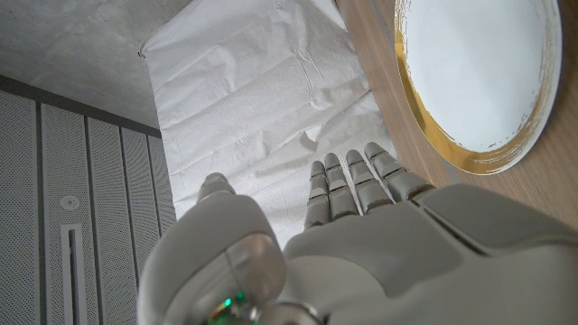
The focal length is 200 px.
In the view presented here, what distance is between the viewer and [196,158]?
2.618 ft

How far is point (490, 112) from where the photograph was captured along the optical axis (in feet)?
0.778

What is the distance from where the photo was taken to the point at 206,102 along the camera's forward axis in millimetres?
836

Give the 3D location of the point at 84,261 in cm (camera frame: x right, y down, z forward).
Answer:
(-98.6, 41.4, 98.3)

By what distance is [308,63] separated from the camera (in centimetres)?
71.2

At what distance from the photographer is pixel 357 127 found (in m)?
0.640

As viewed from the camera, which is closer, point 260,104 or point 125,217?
point 260,104

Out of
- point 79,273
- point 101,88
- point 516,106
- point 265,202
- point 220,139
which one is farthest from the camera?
point 101,88

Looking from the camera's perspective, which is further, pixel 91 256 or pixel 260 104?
pixel 91 256

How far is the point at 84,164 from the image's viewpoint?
1092 mm

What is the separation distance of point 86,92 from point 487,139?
1.678 metres

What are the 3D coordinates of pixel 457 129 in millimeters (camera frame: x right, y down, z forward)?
(259, -55, 303)

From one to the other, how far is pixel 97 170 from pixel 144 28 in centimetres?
75.6

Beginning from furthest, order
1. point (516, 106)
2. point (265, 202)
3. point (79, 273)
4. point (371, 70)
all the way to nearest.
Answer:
point (79, 273) > point (265, 202) > point (371, 70) > point (516, 106)

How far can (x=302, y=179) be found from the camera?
26.32 inches

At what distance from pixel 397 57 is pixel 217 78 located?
0.699 m

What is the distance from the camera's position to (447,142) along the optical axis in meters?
0.330

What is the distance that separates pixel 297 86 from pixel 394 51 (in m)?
0.357

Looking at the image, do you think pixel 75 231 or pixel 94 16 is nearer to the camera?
pixel 94 16

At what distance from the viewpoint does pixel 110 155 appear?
1.199m

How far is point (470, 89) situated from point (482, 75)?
0.027 metres

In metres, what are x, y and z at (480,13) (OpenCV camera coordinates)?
(0.201, -0.147, 0.207)

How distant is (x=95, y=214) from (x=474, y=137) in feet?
4.995
